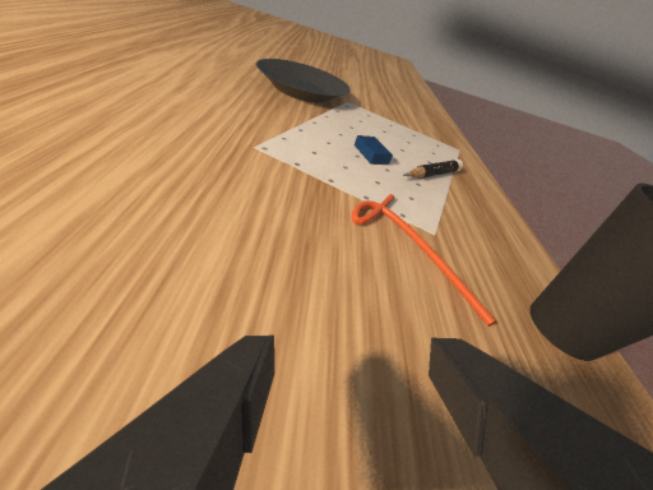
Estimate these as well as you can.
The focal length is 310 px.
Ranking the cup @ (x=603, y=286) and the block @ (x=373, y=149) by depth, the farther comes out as the block.
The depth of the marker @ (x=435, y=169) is 38 centimeters.
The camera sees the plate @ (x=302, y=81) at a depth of 54 centimeters.
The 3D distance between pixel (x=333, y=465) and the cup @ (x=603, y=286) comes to 19 centimeters.
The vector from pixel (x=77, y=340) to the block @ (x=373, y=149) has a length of 32 centimeters.
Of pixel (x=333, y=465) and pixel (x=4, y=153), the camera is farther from pixel (x=4, y=153).
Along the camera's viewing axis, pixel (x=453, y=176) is 41 centimeters out.
